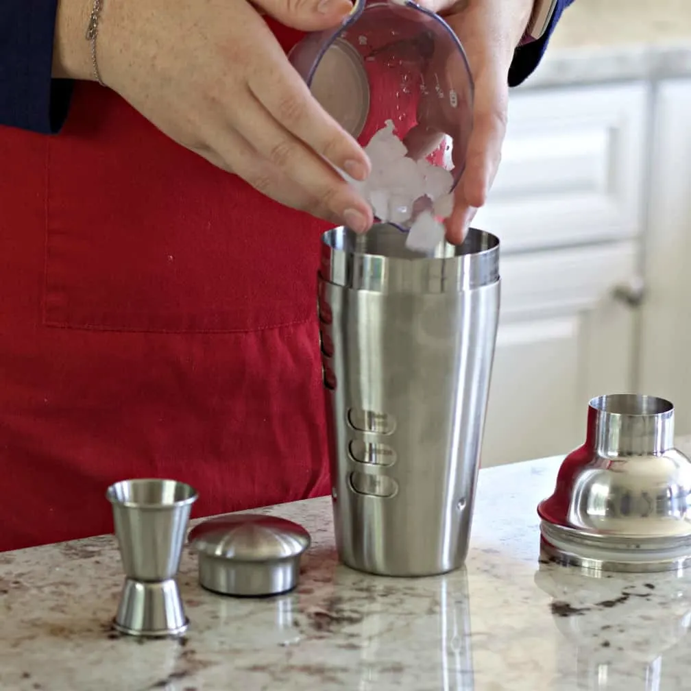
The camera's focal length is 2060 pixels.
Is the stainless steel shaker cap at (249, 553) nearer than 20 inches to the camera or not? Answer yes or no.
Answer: no
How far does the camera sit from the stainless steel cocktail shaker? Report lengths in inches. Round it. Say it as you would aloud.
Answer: forty-one inches
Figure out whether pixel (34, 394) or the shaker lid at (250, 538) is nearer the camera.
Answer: the shaker lid at (250, 538)
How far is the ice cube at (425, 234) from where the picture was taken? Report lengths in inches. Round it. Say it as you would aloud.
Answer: forty-one inches
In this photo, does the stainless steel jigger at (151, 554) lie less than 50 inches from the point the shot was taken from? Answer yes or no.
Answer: yes
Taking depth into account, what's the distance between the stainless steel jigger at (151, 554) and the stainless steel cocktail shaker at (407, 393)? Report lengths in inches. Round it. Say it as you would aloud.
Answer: six inches
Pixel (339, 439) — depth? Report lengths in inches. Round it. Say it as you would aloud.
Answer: forty-two inches
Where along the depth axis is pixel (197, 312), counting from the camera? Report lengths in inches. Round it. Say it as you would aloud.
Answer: forty-eight inches
